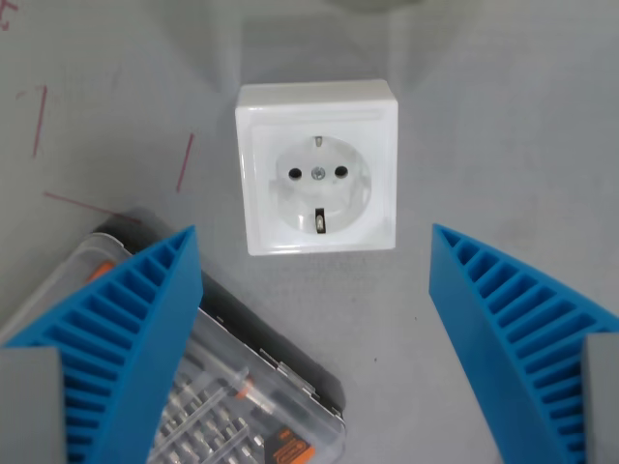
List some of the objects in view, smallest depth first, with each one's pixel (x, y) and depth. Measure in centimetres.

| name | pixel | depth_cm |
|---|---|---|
| white power socket | [318, 160] | 23.5 |
| metal screwdriver bit | [173, 399] | 30.1 |
| metal screwdriver bit | [221, 411] | 30.4 |
| metal screwdriver bit | [197, 435] | 30.9 |
| metal screwdriver bit | [186, 448] | 31.2 |

